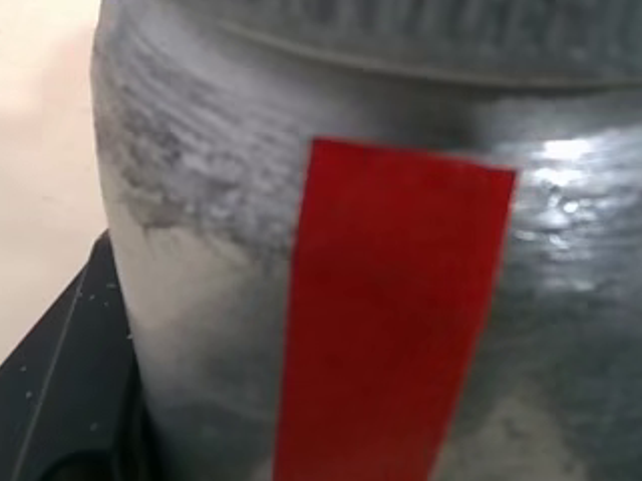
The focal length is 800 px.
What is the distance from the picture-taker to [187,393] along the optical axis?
59mm

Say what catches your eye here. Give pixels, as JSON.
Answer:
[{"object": "jar", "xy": [420, 347]}]

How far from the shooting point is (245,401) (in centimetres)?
5.7

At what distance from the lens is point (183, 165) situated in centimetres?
5.5

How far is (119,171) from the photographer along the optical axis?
0.188ft
